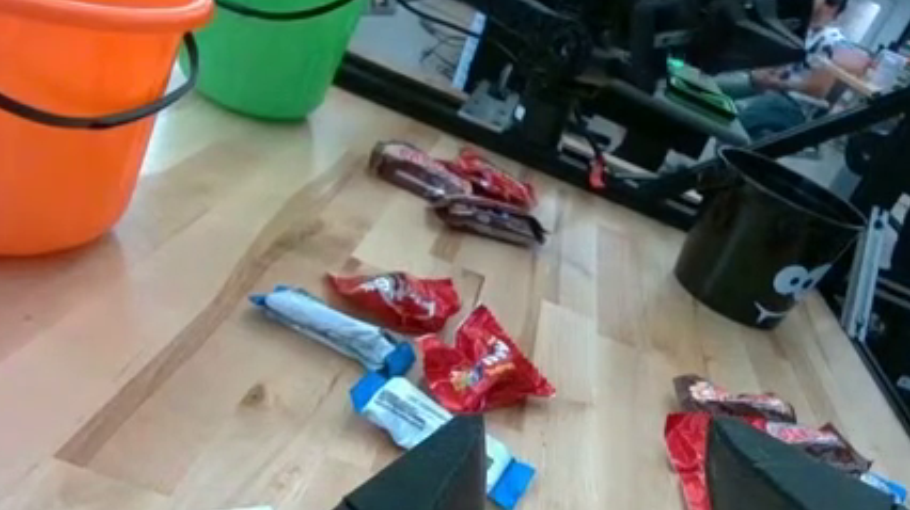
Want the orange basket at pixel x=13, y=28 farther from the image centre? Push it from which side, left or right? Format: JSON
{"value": "right"}
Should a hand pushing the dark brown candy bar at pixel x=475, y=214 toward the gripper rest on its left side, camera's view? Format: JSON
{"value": "yes"}
